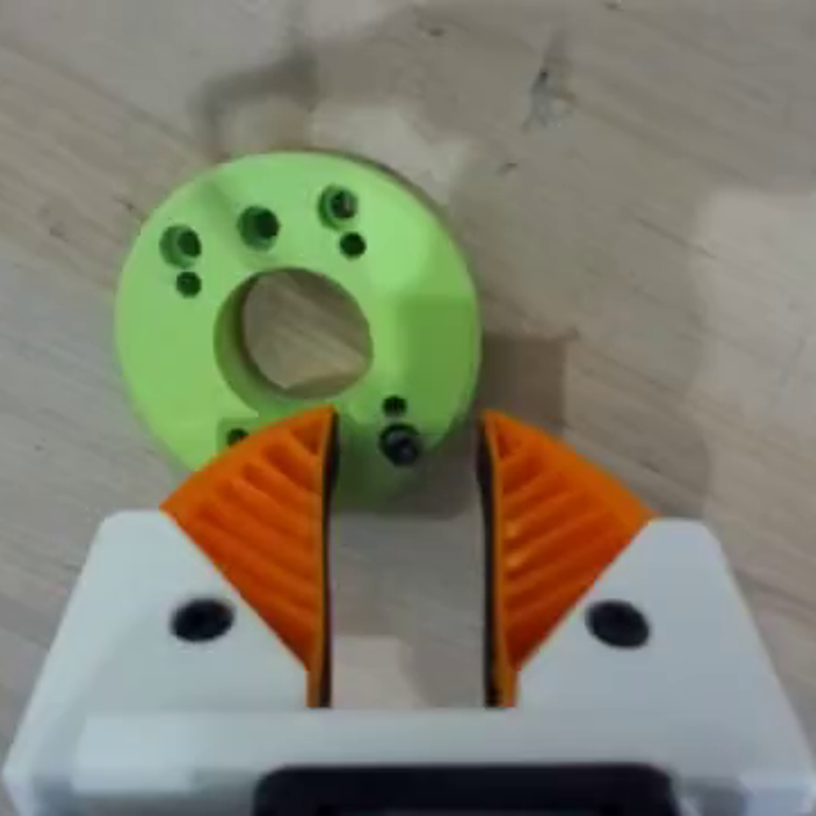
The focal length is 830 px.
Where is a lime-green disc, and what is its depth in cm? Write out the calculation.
Position in the image: (282, 211)
Opposite edges: (120, 282), (480, 355)
Apparent size = √((480 − 120)² + (355 − 282)²) = 367 px
Actual size ≈ 8.9 cm
Depth = focal length × actual size ÷ apparent size = 830 × 8.9 ÷ 367 = 20.1 cm
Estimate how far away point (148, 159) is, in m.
0.210
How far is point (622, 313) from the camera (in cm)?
21.3
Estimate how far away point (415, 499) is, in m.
0.233
